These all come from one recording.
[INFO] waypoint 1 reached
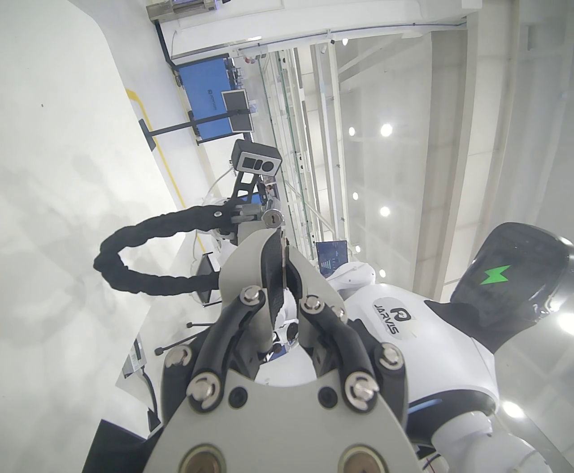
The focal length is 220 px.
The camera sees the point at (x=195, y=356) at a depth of 76 mm.
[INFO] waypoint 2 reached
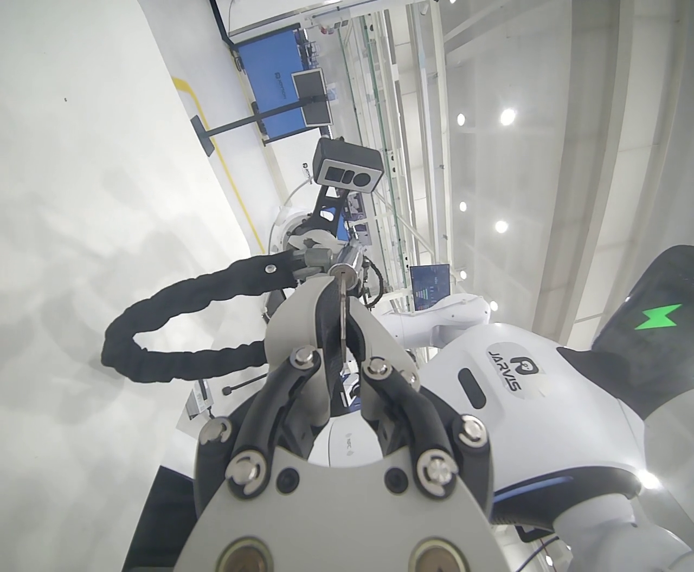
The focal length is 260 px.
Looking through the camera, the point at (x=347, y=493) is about 55 mm away.
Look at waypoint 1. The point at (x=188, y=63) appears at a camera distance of 3290 mm.
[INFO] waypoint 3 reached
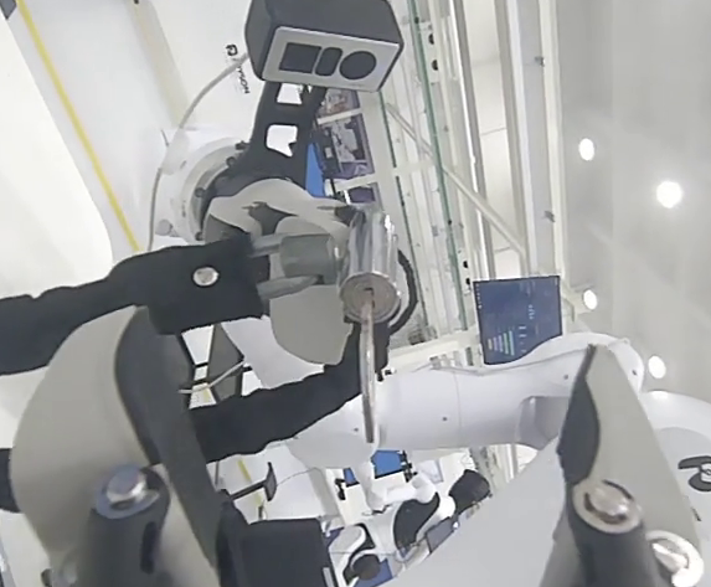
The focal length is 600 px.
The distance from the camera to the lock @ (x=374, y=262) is 176 mm.
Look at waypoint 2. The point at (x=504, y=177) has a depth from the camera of 3949 mm.
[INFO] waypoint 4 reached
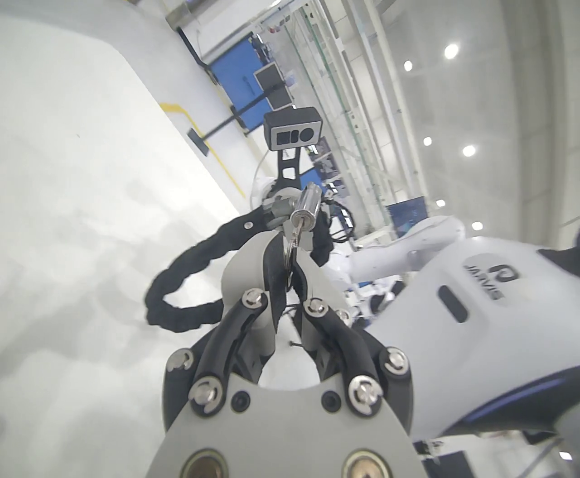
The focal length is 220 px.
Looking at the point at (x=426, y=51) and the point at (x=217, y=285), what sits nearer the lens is the point at (x=217, y=285).
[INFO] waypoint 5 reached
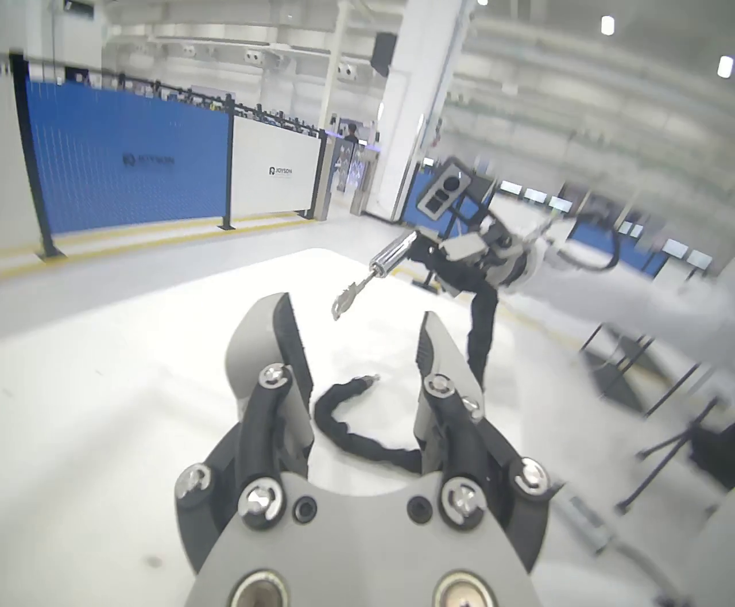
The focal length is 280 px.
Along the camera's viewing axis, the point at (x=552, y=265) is 337 mm out.
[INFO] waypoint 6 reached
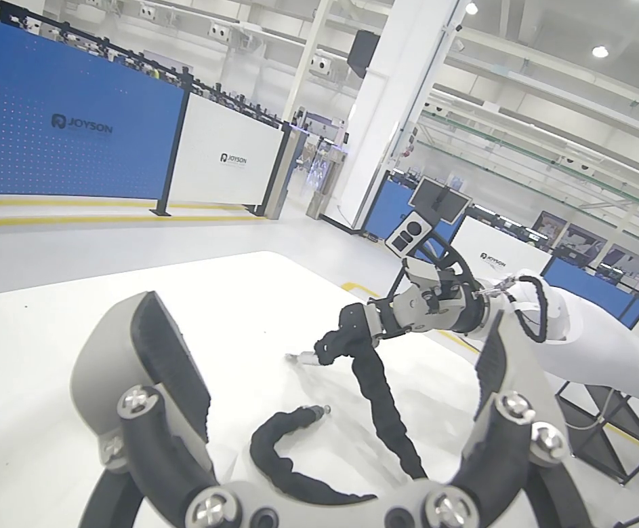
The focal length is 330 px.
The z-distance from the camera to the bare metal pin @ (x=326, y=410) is 381 mm.
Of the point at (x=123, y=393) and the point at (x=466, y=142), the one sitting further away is the point at (x=466, y=142).
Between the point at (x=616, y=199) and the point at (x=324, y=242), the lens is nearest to the point at (x=324, y=242).
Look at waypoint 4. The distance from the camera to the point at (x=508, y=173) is 3266 mm.
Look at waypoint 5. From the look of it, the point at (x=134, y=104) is 1579 mm from the camera.
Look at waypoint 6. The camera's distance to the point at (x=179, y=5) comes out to 5413 mm.
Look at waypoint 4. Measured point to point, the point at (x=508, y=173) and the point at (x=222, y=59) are 5001 mm apart.
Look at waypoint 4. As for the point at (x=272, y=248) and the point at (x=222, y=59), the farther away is the point at (x=222, y=59).
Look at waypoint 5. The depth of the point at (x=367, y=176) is 4237 mm.
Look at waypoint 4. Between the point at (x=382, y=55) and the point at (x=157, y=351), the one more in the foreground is the point at (x=157, y=351).
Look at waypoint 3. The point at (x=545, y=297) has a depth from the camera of 5649 mm.
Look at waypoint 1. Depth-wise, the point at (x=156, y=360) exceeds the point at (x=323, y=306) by 1484 mm.
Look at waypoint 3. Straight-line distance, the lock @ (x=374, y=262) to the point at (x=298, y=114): 180 mm.
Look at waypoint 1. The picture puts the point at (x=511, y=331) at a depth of 391 mm.
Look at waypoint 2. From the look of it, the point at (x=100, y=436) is 226 mm from the camera.
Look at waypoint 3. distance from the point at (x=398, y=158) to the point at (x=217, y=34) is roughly 2292 mm
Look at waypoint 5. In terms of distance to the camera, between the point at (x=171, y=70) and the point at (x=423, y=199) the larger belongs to the point at (x=171, y=70).
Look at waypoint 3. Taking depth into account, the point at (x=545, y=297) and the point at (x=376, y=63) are 5657 mm apart.
